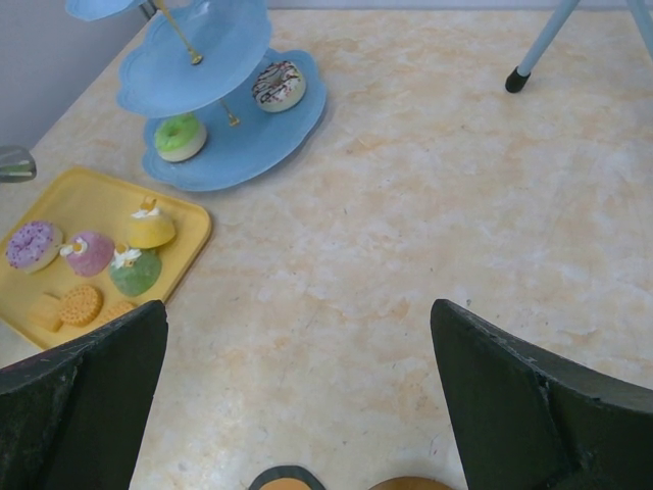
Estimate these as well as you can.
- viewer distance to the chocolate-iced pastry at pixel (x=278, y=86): 54 cm
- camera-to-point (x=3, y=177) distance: 49 cm
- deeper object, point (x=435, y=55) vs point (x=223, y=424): point (x=435, y=55)
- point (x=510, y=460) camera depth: 9 cm
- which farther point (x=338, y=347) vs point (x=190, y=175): point (x=190, y=175)
